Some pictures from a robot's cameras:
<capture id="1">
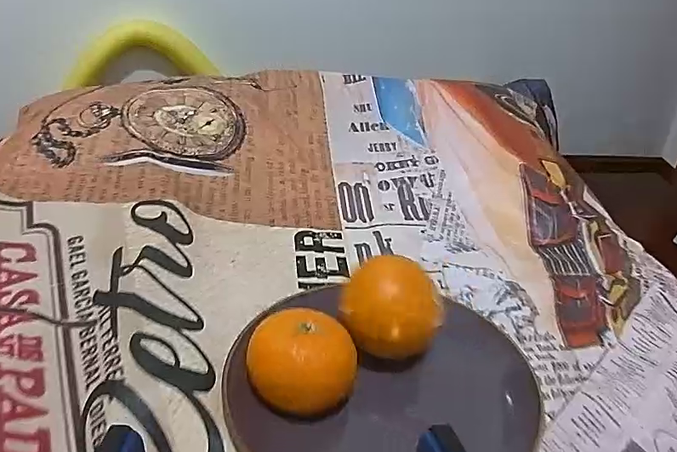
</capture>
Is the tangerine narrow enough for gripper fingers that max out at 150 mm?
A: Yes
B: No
A
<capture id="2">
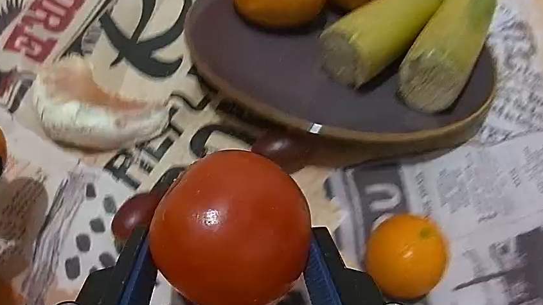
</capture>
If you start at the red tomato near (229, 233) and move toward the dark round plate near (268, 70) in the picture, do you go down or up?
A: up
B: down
A
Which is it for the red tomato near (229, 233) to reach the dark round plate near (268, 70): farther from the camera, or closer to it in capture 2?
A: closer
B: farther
B
